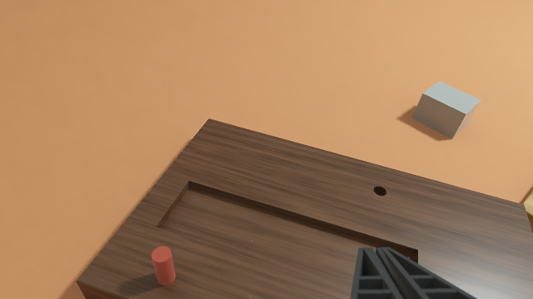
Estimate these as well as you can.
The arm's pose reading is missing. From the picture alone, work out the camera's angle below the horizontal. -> Approximately 41°
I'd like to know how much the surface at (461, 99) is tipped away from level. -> Approximately 0°
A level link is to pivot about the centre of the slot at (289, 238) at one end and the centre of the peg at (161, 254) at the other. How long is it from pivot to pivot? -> Approximately 63 millimeters
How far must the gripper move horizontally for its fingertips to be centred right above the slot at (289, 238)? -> Approximately 49 millimeters
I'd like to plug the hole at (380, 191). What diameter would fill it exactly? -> Approximately 8 millimeters
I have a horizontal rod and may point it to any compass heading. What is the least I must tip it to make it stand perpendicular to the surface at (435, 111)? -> Approximately 0°
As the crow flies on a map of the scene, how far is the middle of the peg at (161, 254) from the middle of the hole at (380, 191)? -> Approximately 132 millimeters
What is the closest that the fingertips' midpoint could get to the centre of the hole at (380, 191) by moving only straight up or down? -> Approximately 89 millimeters
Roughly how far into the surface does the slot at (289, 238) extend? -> Approximately 6 millimeters
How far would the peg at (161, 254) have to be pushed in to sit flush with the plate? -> Approximately 19 millimeters
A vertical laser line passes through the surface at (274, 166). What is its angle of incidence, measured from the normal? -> Approximately 0°
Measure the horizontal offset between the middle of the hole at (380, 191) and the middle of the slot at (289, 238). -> Approximately 70 millimeters
